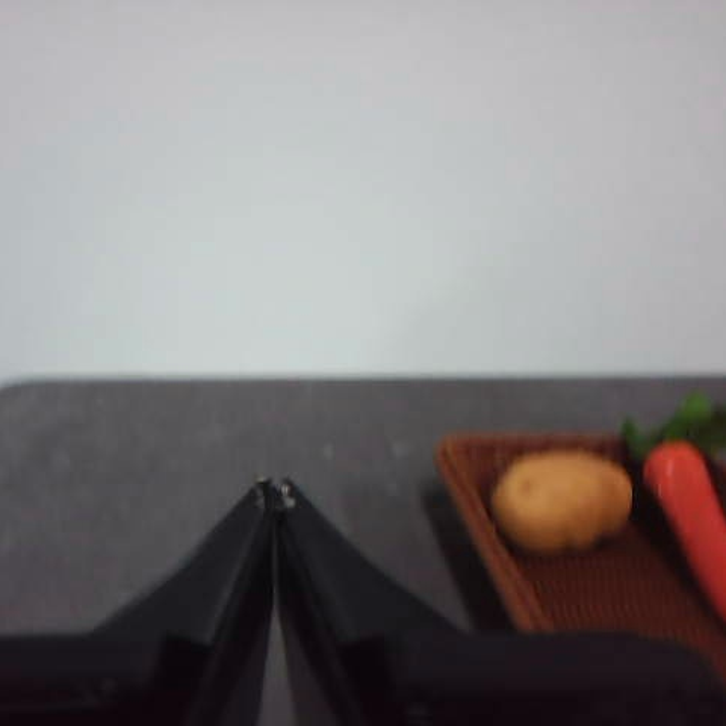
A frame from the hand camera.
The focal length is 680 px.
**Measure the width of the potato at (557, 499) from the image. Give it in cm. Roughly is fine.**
9

